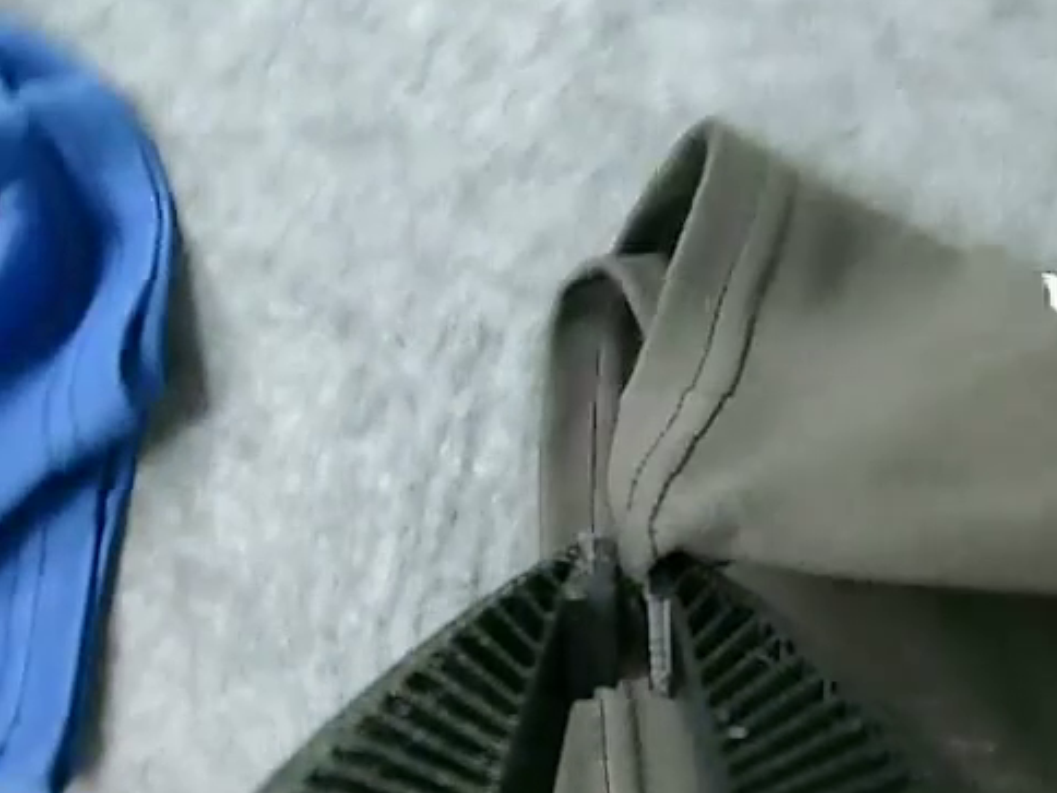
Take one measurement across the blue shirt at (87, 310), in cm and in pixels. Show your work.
Actual size ≈ 14.3 cm
Endpoints: (87, 66), (87, 739)
Size in pixels = 739 − 66 = 673 px
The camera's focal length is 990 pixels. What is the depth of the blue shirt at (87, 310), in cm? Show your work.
Distance = focal length × actual size / size in pixels = 990 × 14.3 / 673 = 21.0 cm
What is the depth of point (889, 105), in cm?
21.1
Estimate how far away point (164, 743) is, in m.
0.200
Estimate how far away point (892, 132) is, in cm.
21.0
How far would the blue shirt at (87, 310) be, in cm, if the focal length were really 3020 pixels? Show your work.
Distance = focal length × actual size / size in pixels = 3020 × 14.3 / 673 = 64.2 cm
